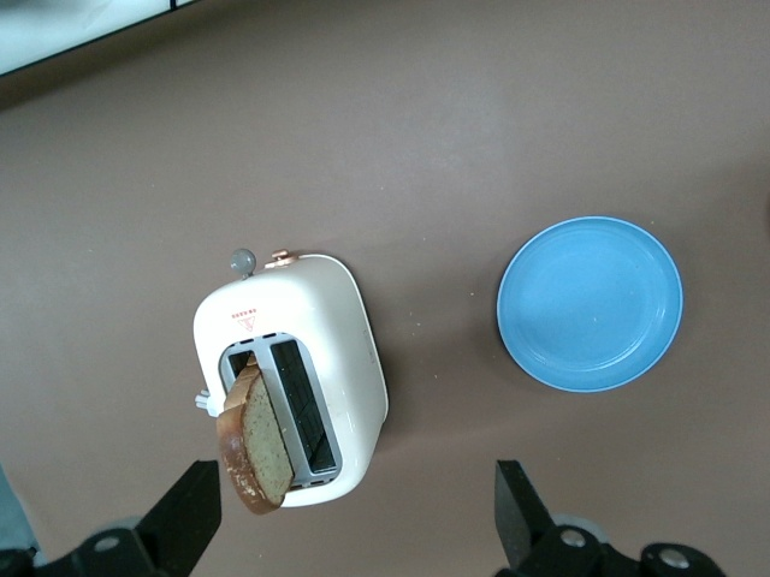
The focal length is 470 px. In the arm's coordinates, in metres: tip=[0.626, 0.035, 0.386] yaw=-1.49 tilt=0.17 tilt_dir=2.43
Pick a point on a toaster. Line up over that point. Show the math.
Toaster: at (343, 349)
Where the gripper would land: (422, 276)
Offset right in the picture ≈ -0.065 m
Offset up in the picture ≈ -0.045 m
Picture right, in the arm's axes = (cos(yaw), sin(yaw)) = (cos(-1.49), sin(-1.49)) = (0.081, -0.997)
Picture up, in the arm's axes = (-sin(yaw), cos(yaw)) = (0.997, 0.081)
Move = offset right * picture right + offset up * picture up = -0.065 * (0.081, -0.997) + (-0.045) * (0.997, 0.081) = (-0.050, 0.061) m
Goal = tip + move = (0.626, 0.035) + (-0.050, 0.061) = (0.576, 0.096) m
Length of the move = sqrt((-0.050)^2 + 0.061^2) = 0.079 m
Lined up already (within 0.02 m)? 0.079 >= 0.02, so no
